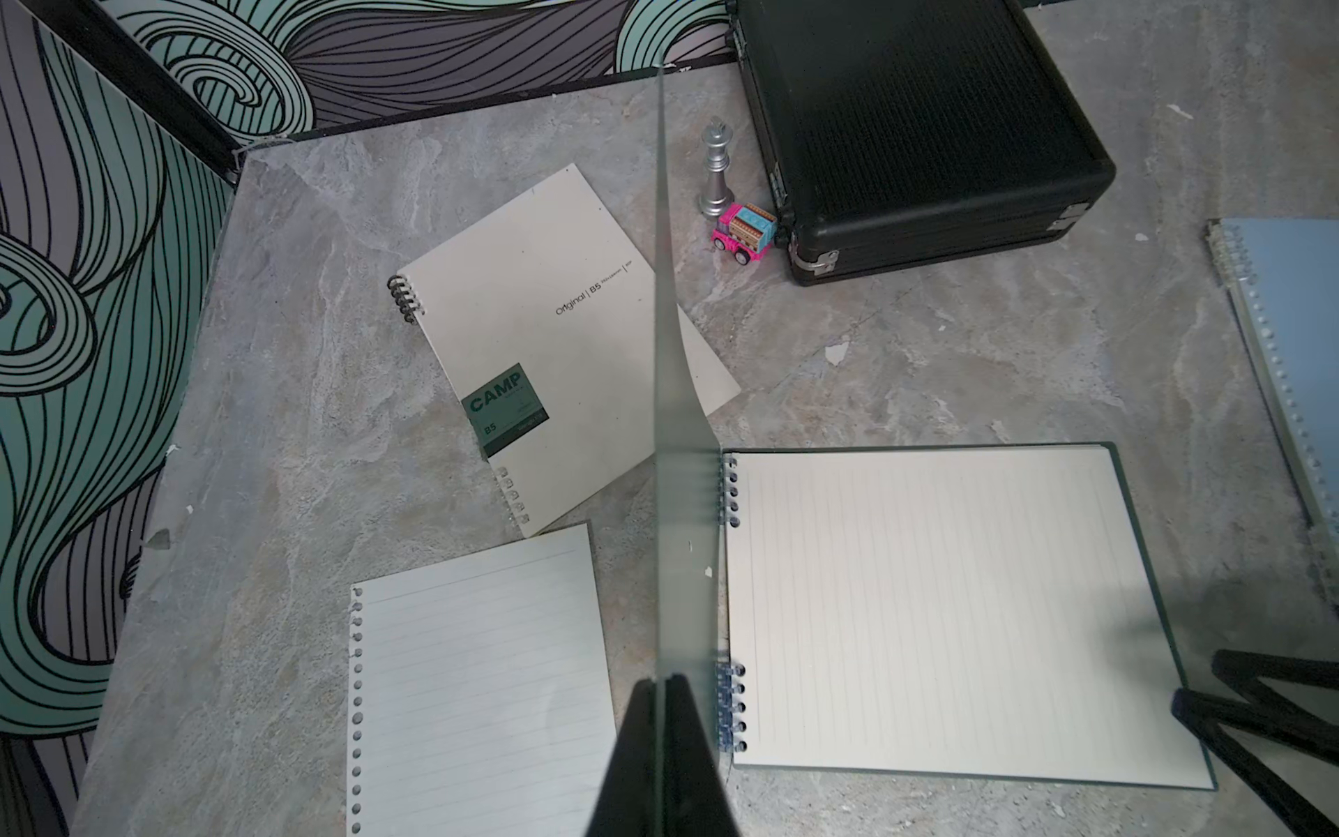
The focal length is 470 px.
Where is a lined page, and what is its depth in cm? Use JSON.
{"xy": [481, 707], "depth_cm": 30.4}
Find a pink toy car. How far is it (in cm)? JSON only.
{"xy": [746, 228], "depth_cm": 36.2}
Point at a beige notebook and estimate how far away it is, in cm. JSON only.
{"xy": [527, 300], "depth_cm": 40.0}
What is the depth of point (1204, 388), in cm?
31.9
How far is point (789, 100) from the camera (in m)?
0.36
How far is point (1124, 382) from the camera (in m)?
0.33
